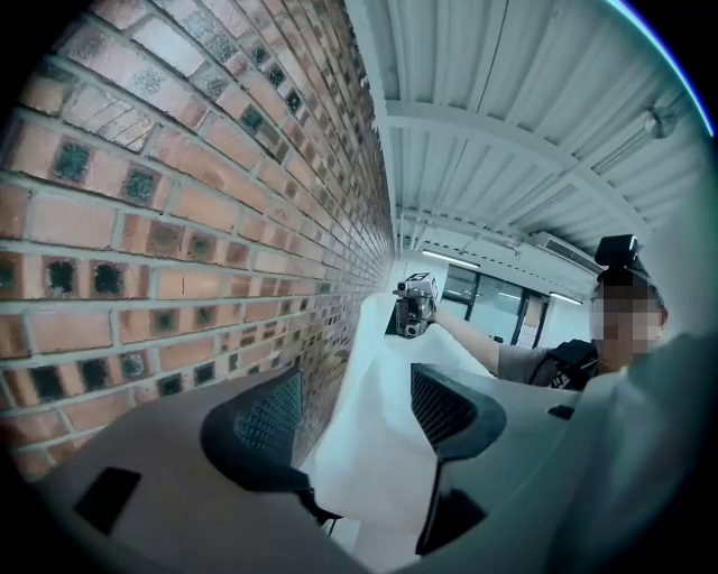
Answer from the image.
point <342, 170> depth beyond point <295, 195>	178 millimeters
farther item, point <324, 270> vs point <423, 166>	point <423, 166>
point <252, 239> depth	308 millimeters
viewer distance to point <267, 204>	315 millimeters
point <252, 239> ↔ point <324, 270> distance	372 millimeters
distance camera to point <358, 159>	655 millimeters
